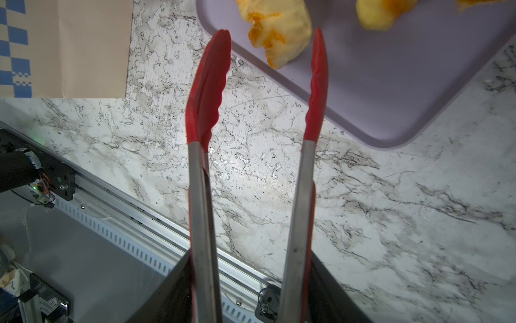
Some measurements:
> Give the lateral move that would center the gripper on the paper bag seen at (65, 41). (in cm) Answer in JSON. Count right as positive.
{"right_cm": -19.5}
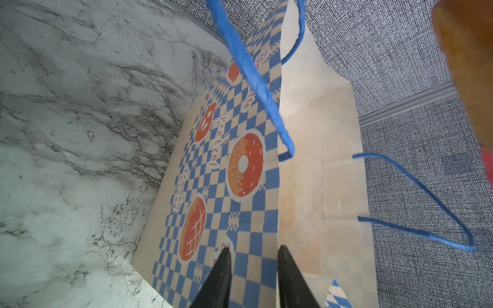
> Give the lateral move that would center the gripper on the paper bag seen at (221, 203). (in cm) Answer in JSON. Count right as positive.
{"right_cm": -2.2}
